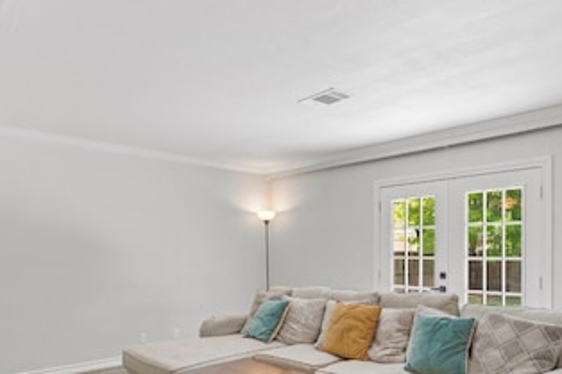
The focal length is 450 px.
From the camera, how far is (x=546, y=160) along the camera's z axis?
3705mm

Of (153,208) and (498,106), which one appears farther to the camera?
(153,208)

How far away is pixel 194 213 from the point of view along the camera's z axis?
228 inches

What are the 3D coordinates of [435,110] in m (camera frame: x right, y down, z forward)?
(1.32, -0.62, 3.81)

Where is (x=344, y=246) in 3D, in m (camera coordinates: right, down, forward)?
(0.80, 0.74, 5.40)

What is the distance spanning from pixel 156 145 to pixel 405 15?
11.5 ft

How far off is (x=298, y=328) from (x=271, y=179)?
315cm

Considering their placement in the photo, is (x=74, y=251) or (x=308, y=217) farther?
(x=308, y=217)

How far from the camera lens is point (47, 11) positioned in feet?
8.27

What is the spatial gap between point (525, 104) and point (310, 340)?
8.45 ft

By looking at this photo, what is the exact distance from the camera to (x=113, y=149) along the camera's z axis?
5.24 metres

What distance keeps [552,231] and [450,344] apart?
1.72m

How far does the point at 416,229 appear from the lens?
467 centimetres

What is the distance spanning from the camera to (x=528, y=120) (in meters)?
3.76

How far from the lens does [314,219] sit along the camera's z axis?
583cm

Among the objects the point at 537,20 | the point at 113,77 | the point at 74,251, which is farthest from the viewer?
the point at 74,251

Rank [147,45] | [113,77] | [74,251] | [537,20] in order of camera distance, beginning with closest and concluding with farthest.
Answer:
1. [537,20]
2. [147,45]
3. [113,77]
4. [74,251]

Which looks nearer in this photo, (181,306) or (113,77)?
(113,77)

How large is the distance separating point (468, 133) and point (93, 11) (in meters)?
3.18

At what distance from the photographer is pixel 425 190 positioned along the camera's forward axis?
463 centimetres

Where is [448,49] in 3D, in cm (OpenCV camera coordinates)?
(100, -79, 273)

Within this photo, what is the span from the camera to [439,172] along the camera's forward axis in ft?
14.8

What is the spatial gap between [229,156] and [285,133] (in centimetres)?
131
